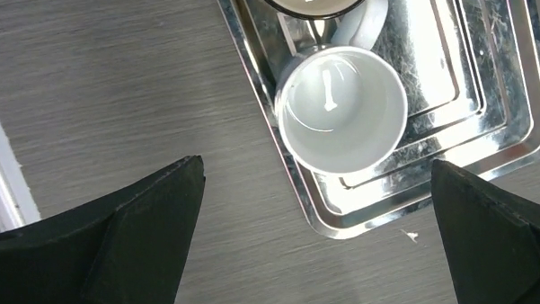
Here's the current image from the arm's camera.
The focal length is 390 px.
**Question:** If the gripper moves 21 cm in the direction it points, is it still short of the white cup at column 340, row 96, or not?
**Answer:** no

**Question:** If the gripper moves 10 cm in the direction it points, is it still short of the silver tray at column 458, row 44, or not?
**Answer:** yes

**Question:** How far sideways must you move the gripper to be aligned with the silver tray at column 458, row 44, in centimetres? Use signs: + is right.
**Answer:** 12.6

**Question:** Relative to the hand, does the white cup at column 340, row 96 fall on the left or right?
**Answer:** right

